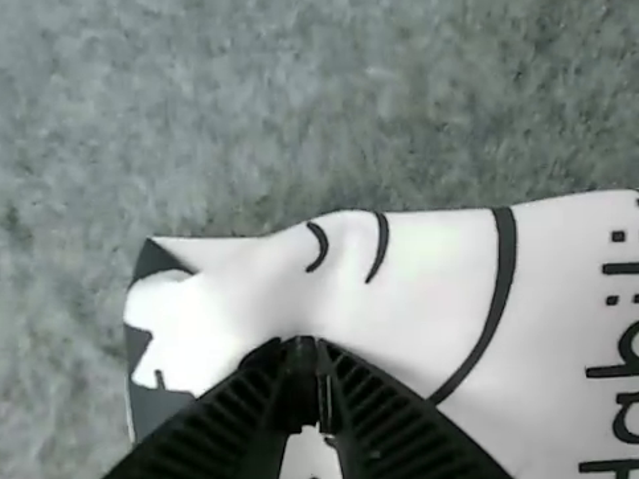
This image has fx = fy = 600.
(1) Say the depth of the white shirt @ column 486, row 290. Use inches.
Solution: 4.6 inches
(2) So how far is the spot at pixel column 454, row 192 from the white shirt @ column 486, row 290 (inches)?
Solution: 0.8 inches
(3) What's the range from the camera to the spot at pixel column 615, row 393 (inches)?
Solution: 4.8 inches
